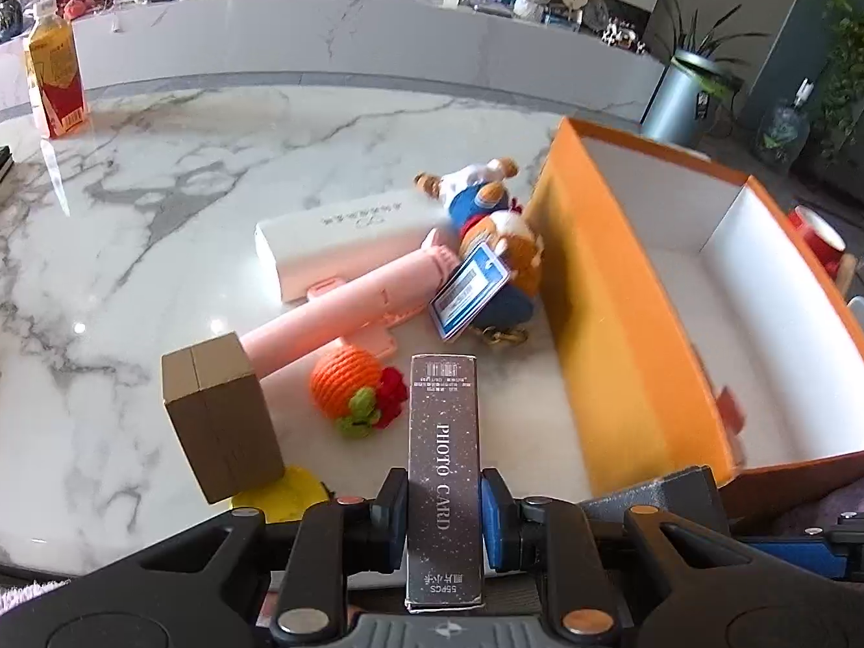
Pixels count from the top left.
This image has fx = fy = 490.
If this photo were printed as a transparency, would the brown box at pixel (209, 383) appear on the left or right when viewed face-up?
left
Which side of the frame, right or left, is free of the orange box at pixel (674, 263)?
left
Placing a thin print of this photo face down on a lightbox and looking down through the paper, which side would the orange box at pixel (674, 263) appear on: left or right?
left
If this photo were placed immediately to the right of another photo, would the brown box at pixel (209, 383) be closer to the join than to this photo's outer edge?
yes
